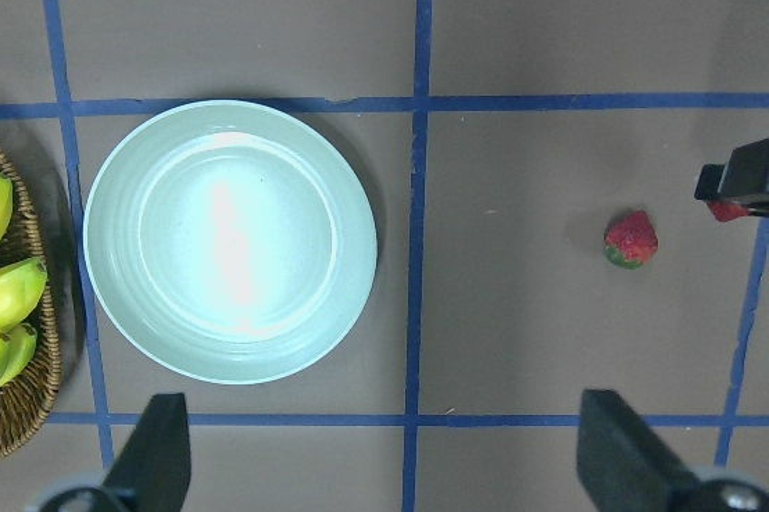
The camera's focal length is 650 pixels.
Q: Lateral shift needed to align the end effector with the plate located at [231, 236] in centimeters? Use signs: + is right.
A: -9.1
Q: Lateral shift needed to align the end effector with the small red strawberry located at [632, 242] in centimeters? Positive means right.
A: 17.5
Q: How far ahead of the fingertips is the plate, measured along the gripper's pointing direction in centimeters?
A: 29.2
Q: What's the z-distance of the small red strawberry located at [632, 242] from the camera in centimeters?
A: 42.3
